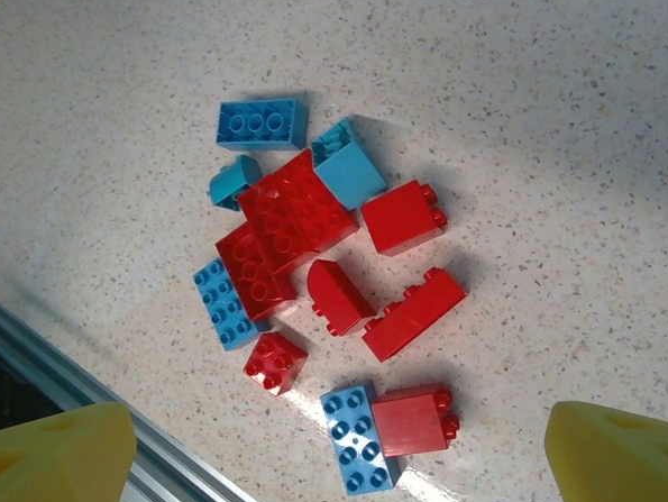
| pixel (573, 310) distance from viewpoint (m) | 0.25 |
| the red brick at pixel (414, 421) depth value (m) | 0.25 |
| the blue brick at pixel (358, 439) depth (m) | 0.27 |
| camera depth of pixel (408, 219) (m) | 0.26 |
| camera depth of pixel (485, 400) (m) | 0.26 |
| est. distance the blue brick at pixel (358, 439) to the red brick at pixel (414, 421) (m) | 0.04 |
